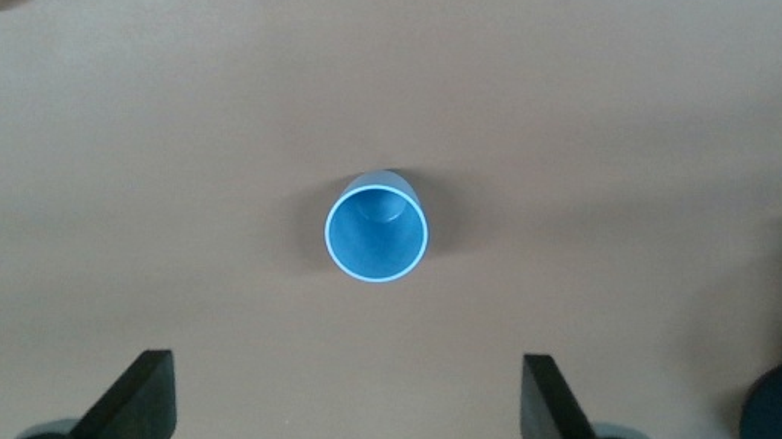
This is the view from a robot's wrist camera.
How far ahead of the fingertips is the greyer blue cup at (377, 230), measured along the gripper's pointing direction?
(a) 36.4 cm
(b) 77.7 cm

(a)

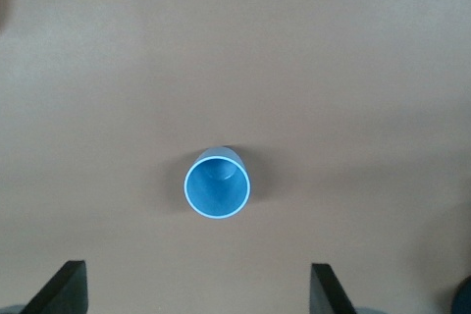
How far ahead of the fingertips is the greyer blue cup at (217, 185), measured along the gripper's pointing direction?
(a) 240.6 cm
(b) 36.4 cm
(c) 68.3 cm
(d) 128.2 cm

(b)

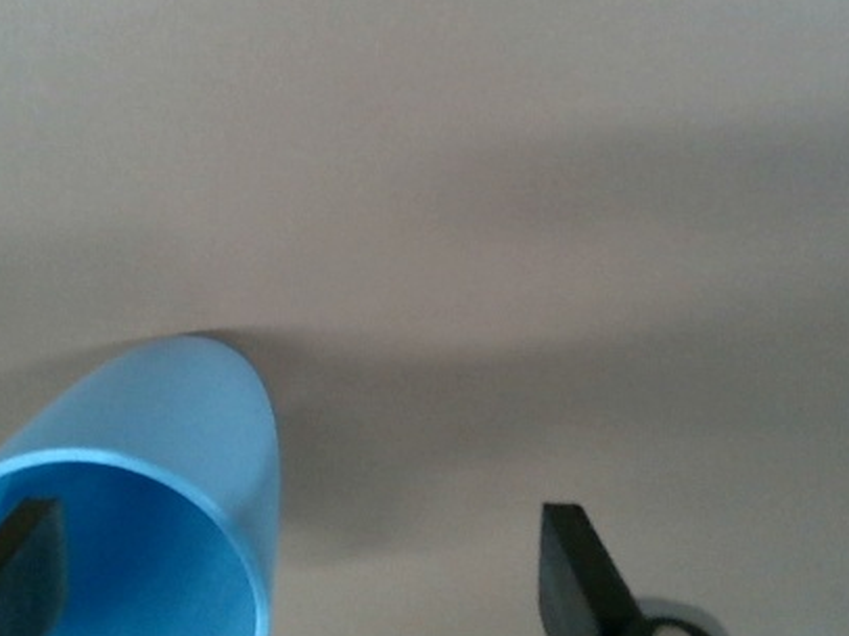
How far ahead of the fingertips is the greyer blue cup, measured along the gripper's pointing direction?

0.9 cm

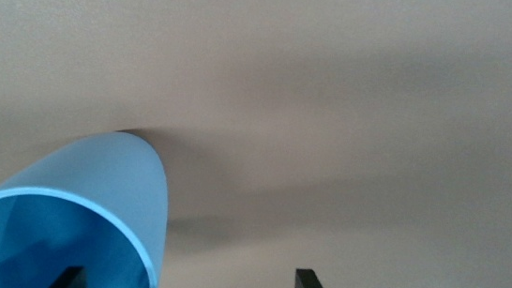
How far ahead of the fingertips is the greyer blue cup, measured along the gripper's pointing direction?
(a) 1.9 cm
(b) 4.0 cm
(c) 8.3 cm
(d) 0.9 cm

(b)

